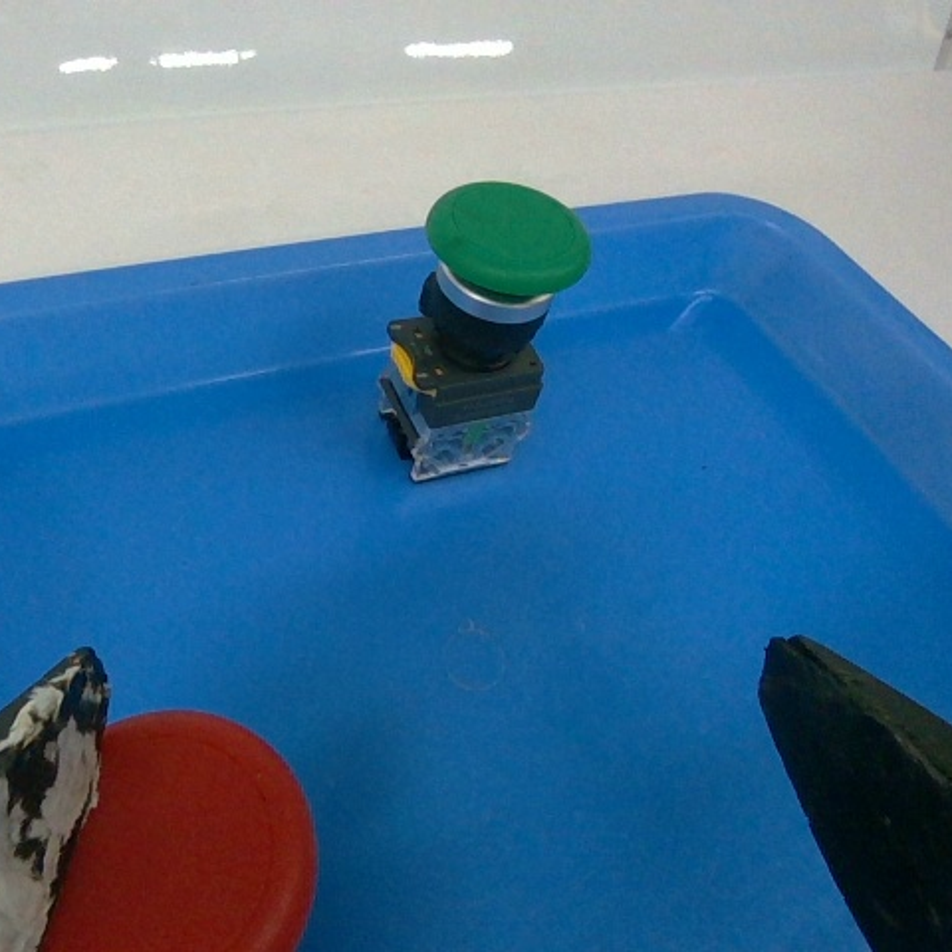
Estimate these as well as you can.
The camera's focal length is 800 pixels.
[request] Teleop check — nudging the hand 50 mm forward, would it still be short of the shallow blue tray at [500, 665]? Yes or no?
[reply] Yes.
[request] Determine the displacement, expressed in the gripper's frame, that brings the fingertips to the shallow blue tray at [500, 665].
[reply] Right by 25 mm, down by 67 mm, forward by 74 mm.
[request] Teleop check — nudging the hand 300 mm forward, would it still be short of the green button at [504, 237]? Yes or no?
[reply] No.
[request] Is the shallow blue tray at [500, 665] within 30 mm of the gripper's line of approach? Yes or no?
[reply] No.
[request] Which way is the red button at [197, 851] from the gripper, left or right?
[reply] Left.
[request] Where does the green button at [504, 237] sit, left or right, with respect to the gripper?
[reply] Right.
